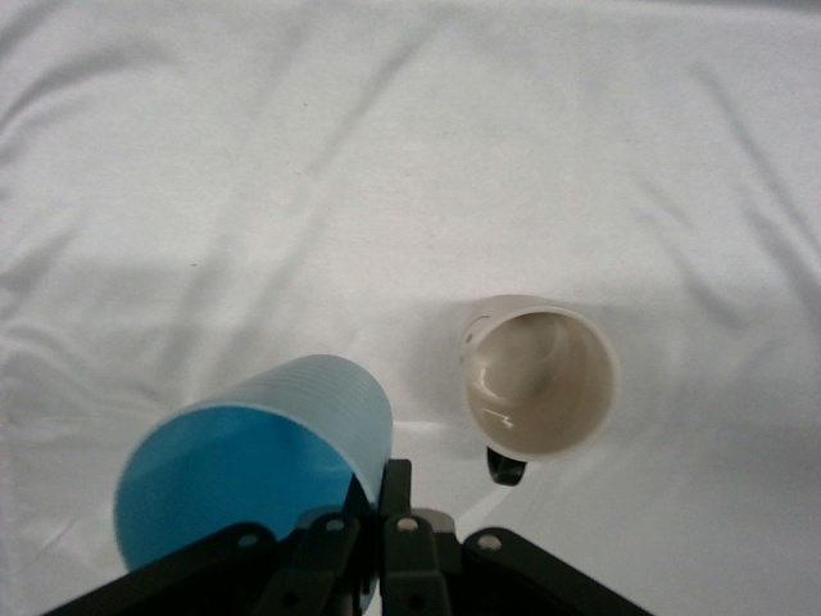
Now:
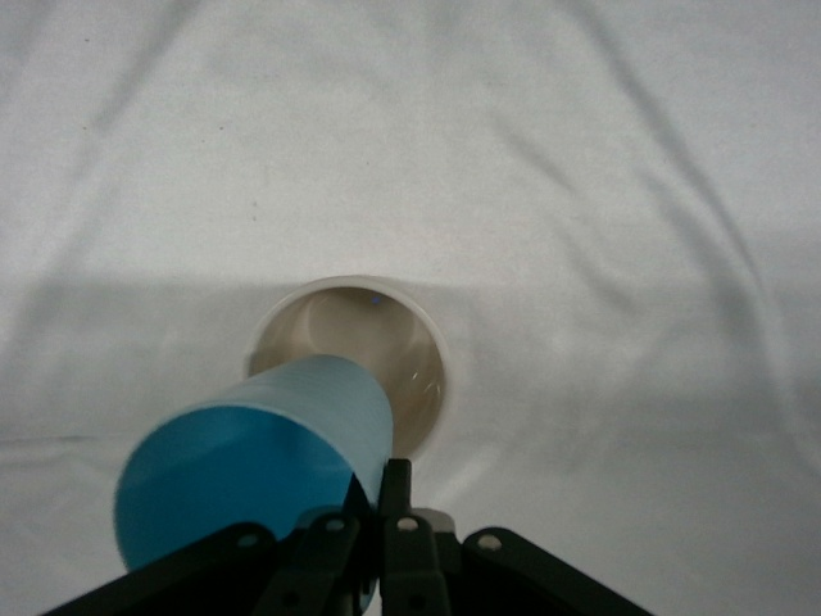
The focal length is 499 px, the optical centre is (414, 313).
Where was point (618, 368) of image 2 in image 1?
[722, 374]
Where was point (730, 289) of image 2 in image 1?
out of view
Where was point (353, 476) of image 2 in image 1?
on the gripper
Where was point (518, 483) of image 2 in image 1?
[633, 465]
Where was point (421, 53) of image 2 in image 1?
[573, 115]
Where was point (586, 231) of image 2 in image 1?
[701, 261]
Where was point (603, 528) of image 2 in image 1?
[702, 504]
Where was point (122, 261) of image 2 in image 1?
[323, 280]
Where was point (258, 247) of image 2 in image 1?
[433, 270]
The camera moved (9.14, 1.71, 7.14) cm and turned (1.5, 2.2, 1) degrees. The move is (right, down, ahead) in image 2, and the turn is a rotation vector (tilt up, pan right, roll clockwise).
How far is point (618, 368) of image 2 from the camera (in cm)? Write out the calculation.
Same point in image 1: (722, 374)
Lens distortion: small
Without the rotation = (722, 374) rotated by (-1.5, -2.2, -1) degrees = (698, 381)
Shift in x = 698 - 618 = 80 px
Pixels from centre = 698 - 414 = 284 px
Depth = (focal length · move right - pixels from centre · move ahead) / shift = (499 · 9.14 - 284 · 7.14) / 80 = (4560.86 - 2027.76) / 80 = 2533.1 / 80 = 31.7 cm
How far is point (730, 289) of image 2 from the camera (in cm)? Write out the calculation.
Same point in image 1: out of view, so can't triangulate
Depth ≈ 30.5 cm
